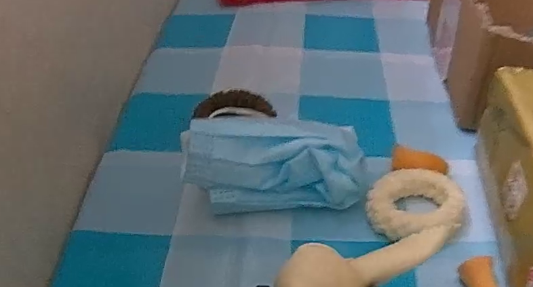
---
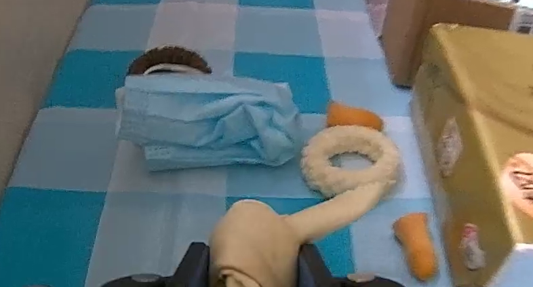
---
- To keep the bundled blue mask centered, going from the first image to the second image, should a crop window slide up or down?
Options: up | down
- up
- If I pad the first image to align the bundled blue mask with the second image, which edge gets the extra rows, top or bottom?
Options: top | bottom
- bottom
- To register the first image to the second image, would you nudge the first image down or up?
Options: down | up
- up
